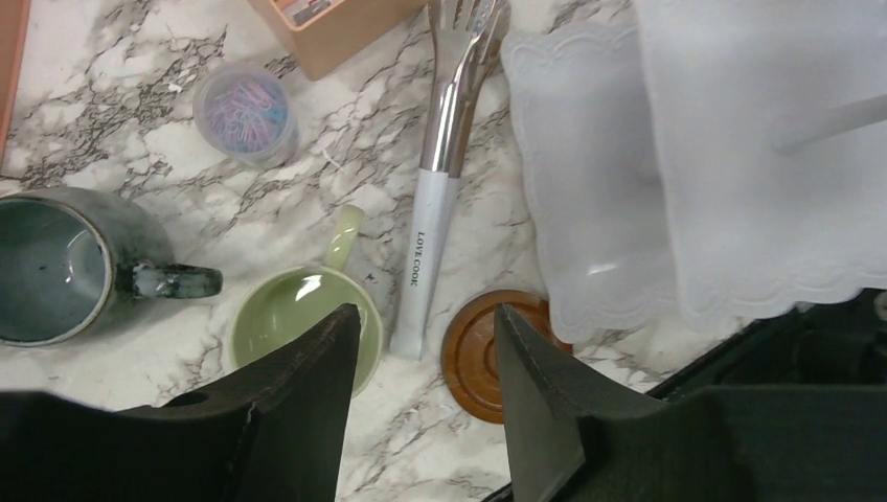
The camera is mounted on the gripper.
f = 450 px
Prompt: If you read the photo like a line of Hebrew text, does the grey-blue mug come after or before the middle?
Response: after

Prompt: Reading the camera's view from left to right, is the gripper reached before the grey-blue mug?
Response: no

